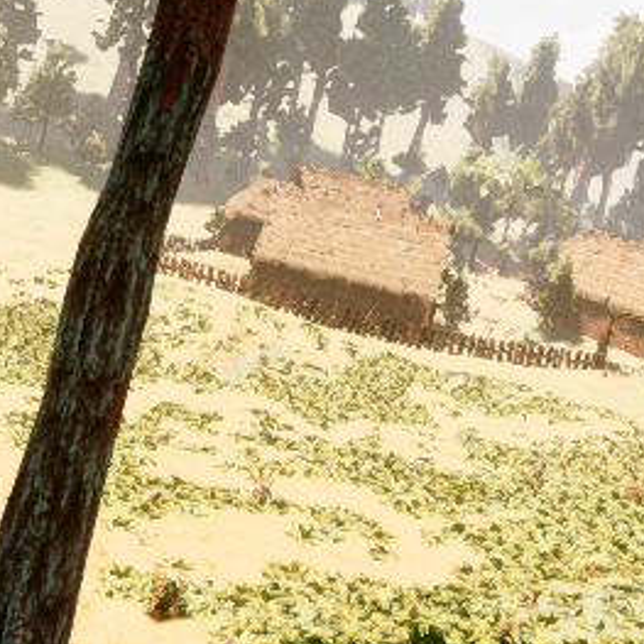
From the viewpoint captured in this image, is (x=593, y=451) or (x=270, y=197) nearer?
(x=593, y=451)

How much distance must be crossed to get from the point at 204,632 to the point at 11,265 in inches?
1107

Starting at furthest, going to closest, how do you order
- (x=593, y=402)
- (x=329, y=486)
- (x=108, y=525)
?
(x=593, y=402) → (x=329, y=486) → (x=108, y=525)

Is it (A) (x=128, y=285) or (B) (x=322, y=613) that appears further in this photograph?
(B) (x=322, y=613)

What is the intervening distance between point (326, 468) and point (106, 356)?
17402 mm

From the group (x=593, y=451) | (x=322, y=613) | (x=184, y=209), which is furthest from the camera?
(x=184, y=209)

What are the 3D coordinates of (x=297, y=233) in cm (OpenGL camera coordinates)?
(-162, 625, -5308)

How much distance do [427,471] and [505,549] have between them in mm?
6009

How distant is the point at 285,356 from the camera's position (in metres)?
34.8

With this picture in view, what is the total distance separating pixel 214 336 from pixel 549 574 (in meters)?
19.4

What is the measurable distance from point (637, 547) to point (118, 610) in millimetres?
11527

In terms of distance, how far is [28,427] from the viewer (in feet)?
74.0

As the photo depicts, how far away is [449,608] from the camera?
16192mm

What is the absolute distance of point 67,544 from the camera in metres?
6.62

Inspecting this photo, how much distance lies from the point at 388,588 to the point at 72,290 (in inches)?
477

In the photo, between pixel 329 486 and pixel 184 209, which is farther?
pixel 184 209

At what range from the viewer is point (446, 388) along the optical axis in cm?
3649

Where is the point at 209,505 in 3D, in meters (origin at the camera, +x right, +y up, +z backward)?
(-2.61, -4.08, -19.76)

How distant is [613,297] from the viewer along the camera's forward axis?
197ft

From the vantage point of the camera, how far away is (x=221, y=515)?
19.4 metres

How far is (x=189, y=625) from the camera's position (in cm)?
1426

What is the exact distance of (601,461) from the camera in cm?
2908

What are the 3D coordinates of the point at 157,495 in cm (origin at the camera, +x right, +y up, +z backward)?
(-382, -385, -1973)
